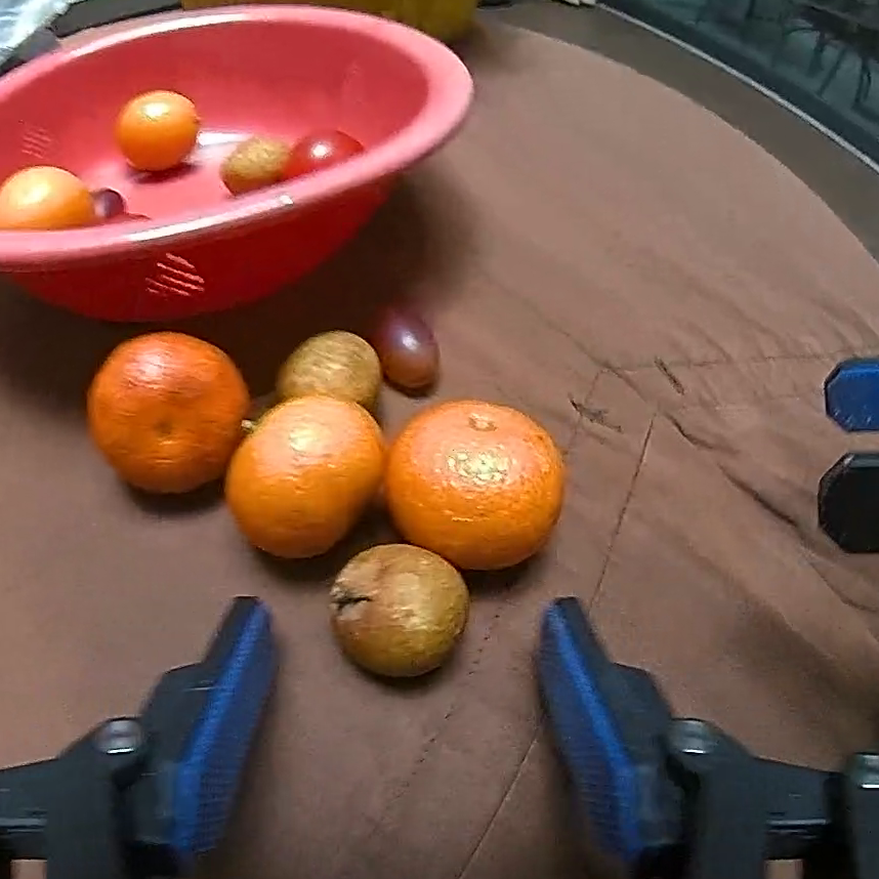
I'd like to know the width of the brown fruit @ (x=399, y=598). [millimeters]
Around 26 millimeters
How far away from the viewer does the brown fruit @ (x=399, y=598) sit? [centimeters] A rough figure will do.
Around 11 centimeters
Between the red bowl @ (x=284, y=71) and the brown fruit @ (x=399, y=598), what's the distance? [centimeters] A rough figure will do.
Around 24 centimeters
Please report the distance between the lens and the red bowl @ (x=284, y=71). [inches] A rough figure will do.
Around 9 inches
